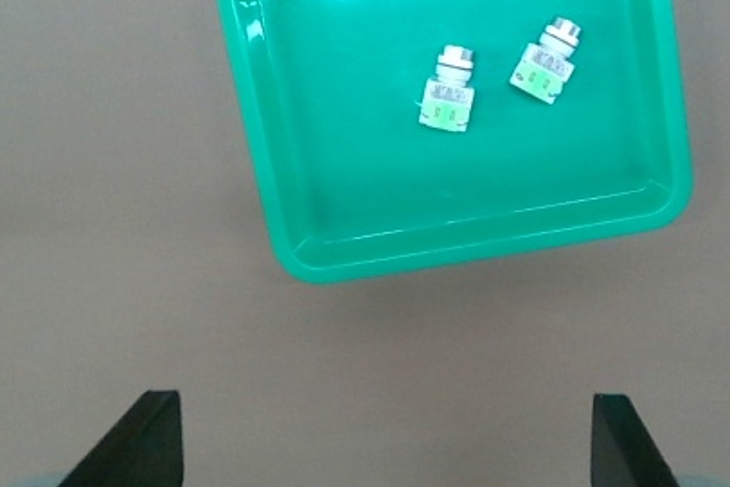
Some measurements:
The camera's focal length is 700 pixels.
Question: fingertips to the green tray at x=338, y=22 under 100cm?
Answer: yes

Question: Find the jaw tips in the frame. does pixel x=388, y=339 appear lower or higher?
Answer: higher

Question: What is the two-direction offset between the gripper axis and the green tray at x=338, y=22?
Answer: left 6.5cm / up 12.5cm

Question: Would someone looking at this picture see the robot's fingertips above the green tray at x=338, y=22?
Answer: no

